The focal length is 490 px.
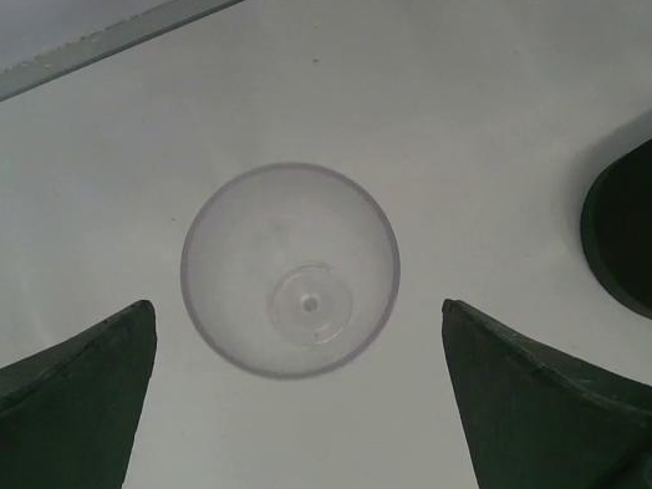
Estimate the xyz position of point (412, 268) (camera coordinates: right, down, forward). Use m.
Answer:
(0.058, 0.016, 0.327)

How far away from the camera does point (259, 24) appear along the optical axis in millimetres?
365

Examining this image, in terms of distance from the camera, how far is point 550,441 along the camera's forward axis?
8.6cm

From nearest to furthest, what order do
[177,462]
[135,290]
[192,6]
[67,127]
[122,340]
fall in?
[122,340], [177,462], [135,290], [67,127], [192,6]

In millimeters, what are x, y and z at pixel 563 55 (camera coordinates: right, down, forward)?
(170, -136, 355)

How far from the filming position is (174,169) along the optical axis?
34.4cm

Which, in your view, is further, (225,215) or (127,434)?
(225,215)

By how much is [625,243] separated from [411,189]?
13.8 cm

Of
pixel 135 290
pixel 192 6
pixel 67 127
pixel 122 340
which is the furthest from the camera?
pixel 192 6

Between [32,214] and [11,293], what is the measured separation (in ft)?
0.189

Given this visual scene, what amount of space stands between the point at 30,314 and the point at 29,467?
293 mm

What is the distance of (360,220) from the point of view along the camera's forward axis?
32.9 cm

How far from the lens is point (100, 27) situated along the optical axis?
0.375 metres

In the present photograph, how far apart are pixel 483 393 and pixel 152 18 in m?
0.381

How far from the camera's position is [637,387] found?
85 millimetres

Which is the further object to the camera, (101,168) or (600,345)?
(101,168)

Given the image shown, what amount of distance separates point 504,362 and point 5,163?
0.378 metres

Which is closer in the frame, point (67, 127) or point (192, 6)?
point (67, 127)

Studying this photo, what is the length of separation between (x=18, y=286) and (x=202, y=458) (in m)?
0.177

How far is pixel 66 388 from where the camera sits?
3.58 inches

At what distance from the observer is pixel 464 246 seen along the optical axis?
12.97 inches

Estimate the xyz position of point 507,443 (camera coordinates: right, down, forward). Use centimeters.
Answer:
(3.9, 4.3, 10.5)

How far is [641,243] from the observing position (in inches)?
12.26
